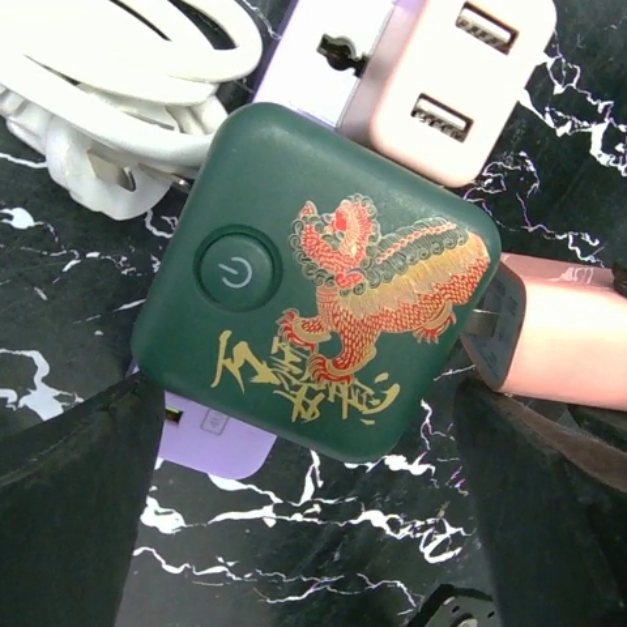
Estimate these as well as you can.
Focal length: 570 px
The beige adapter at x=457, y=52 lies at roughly 10.7 cm from the camera.
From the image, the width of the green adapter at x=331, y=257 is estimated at 5.4 cm.
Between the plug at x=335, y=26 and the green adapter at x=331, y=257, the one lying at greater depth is the plug.
